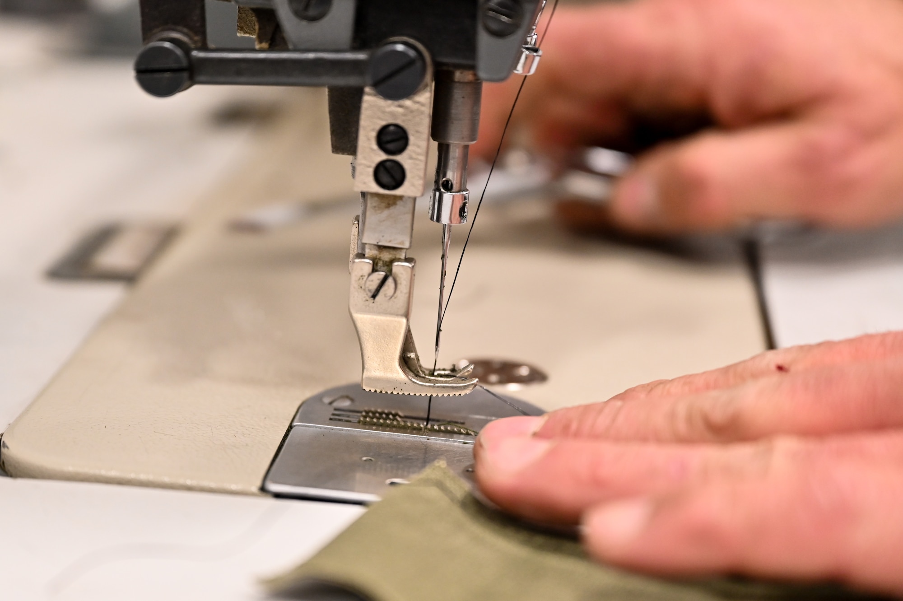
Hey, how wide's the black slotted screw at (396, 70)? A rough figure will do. 1 cm.
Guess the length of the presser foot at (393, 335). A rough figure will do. 3 cm.
